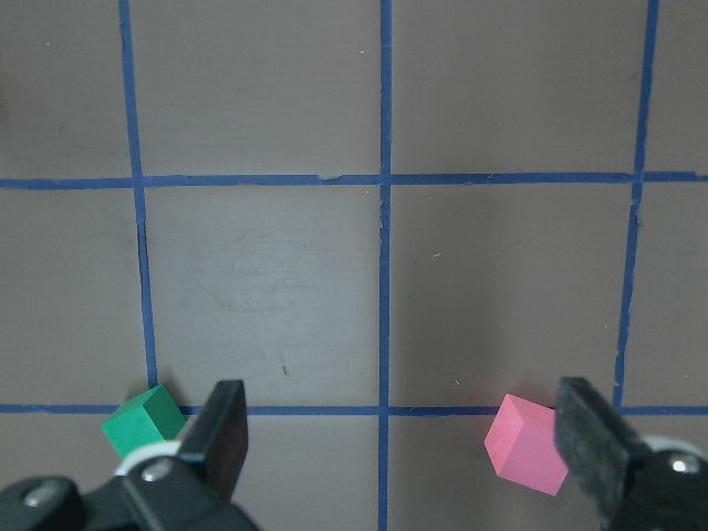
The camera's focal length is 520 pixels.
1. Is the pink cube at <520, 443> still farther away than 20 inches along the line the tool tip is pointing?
Nope
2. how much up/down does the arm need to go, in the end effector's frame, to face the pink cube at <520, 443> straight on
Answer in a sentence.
Aligning the fingers with the pink cube at <520, 443>, as seen in the wrist camera, takes a vertical move of 7.2 inches down.
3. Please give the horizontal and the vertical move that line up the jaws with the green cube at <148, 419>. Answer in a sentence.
In the plane at right angles to the fingers, the tool must move to align with the green cube at <148, 419> by 8.6 inches to the left and 6.7 inches down.
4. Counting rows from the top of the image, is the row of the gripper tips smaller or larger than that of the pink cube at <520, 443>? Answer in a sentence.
The row number is smaller for the gripper tips.
